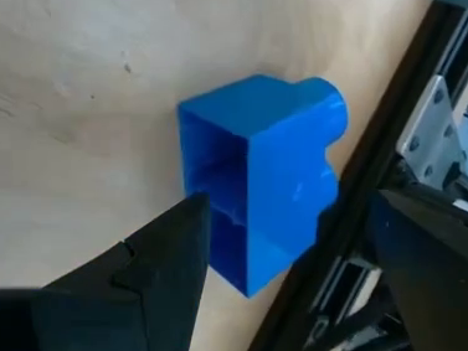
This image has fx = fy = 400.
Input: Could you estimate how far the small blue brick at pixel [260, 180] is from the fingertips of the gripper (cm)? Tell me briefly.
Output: 1.3 cm in a straight line.
